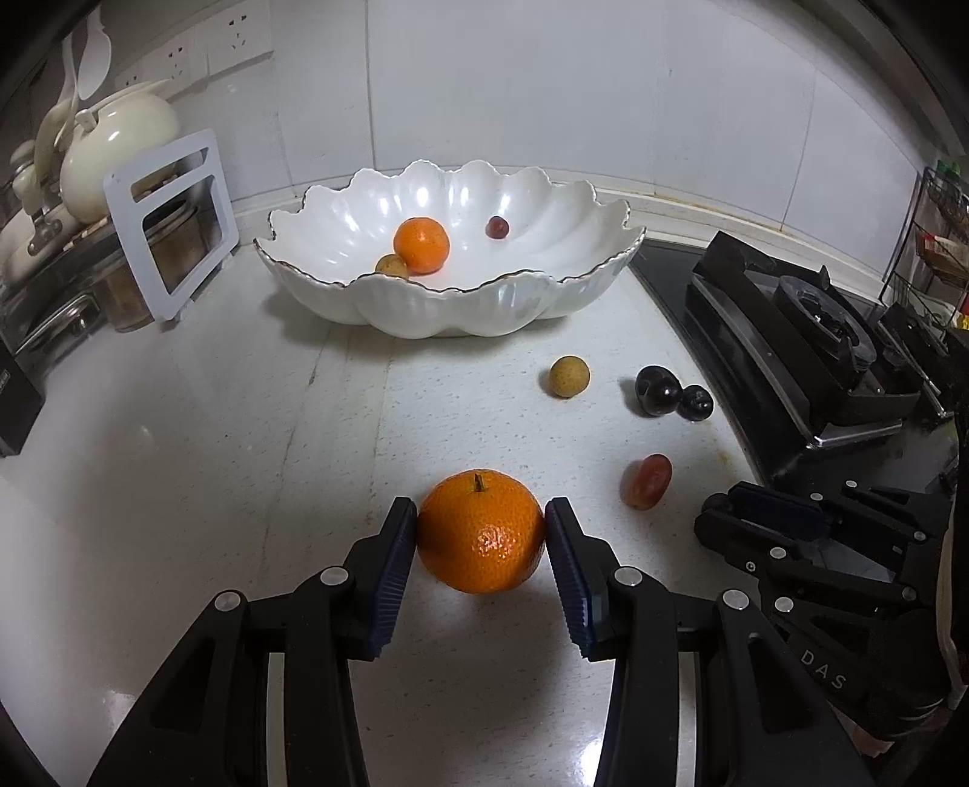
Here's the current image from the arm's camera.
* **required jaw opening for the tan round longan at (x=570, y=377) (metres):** 0.024
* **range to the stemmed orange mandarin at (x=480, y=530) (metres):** 0.109
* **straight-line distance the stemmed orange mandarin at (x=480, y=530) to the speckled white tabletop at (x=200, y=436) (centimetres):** 18.7
